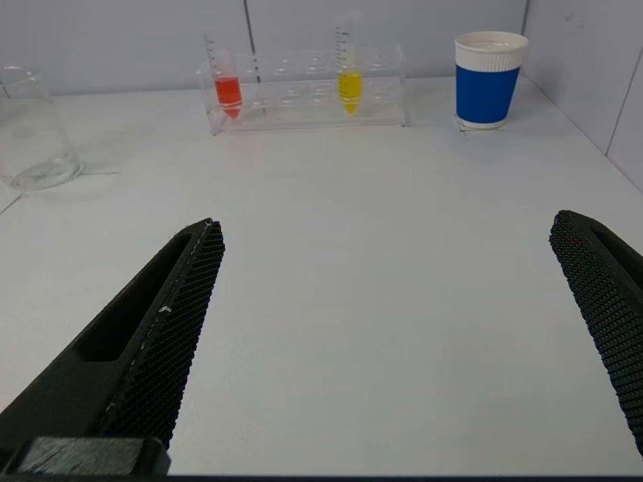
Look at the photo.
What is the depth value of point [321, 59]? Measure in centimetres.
65.7 cm
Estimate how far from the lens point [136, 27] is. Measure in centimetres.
64.8 cm
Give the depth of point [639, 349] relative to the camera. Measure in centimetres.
7.7 cm
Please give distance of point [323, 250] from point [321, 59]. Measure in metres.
0.421 m
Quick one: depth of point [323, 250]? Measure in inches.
13.5 in
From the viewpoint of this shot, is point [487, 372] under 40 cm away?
Yes
